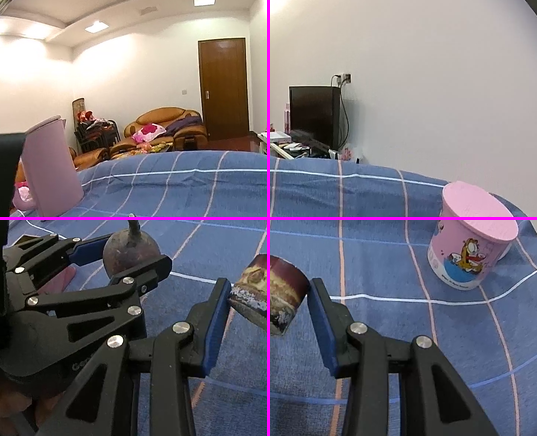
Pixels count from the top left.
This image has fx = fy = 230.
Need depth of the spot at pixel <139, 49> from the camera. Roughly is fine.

Around 278 centimetres

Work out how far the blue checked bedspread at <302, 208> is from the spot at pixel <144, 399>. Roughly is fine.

Around 27 centimetres

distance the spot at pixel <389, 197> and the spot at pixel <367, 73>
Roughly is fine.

Around 126 centimetres

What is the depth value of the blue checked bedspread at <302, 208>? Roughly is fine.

Around 29 centimetres

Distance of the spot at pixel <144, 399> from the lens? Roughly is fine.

Around 10 centimetres

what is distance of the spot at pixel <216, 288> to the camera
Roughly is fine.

Around 10 centimetres

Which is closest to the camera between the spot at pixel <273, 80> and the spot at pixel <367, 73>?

The spot at pixel <367, 73>

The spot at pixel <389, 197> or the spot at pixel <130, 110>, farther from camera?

The spot at pixel <130, 110>

